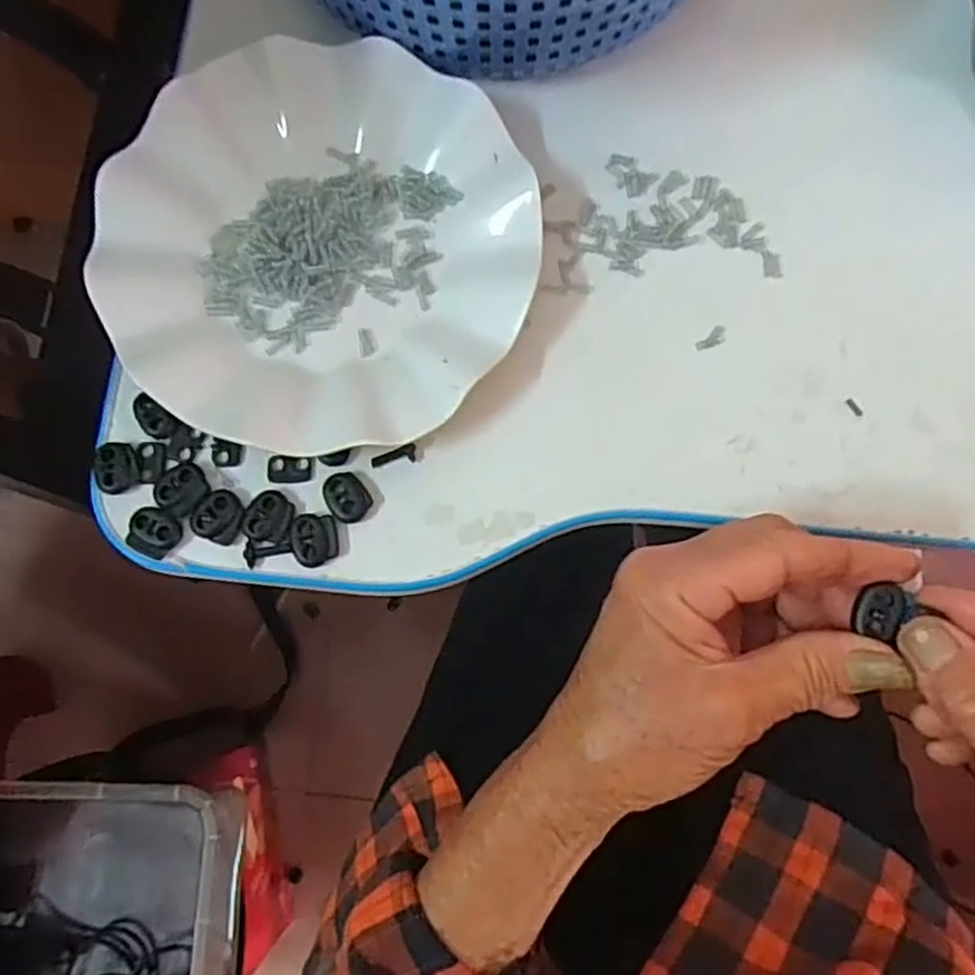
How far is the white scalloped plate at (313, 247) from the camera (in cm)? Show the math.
Opposite edges: (88, 253), (544, 250)
Actual span ≈ 19.5 cm
Span in the image = √((544 - 88)² + (253 - 250)²) = 456 px
Focal length ≈ 780 px
Distance from the camera = focal length × actual span / span in the image = 780 × 19.5 / 456 = 33.4 cm
